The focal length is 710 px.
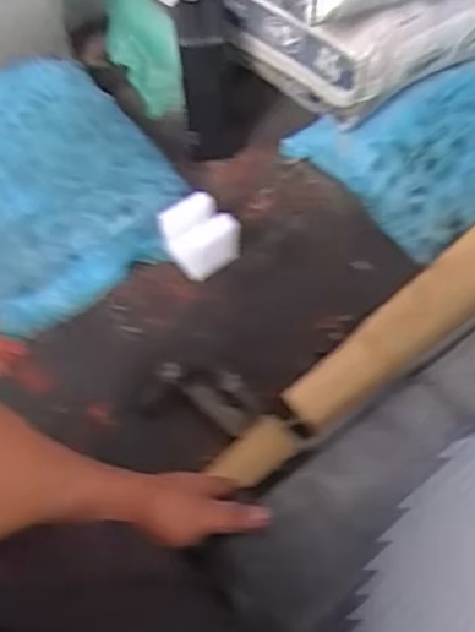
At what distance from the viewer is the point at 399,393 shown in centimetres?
65.1

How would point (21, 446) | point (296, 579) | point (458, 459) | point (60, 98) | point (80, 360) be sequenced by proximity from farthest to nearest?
point (60, 98)
point (80, 360)
point (458, 459)
point (296, 579)
point (21, 446)

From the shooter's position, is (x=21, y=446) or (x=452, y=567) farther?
(x=452, y=567)

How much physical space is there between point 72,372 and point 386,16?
21.14 inches

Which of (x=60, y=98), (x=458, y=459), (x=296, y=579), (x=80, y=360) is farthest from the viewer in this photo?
(x=60, y=98)

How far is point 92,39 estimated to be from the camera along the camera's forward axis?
1.097m

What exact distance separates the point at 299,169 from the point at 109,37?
1.371 ft

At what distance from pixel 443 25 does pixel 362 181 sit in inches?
8.21

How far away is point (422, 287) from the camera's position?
764 millimetres

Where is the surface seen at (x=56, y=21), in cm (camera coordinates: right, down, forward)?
(-26.0, -42.7, 103.4)

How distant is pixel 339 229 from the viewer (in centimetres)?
87.4

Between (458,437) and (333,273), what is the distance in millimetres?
283

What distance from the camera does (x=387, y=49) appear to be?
31.45 inches

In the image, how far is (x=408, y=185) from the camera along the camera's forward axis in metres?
0.839

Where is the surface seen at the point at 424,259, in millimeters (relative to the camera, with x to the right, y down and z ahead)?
(223, -68, 840)

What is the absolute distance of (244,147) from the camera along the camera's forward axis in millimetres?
968

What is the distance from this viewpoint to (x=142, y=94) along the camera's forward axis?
1028 millimetres

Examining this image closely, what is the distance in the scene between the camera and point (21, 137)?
903mm

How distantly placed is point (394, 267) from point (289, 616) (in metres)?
0.425

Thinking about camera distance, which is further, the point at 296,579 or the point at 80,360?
the point at 80,360

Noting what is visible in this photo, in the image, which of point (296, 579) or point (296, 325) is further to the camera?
point (296, 325)

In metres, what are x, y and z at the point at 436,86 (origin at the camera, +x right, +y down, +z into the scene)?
(0.258, -0.298, 0.906)

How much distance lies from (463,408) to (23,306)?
19.85 inches
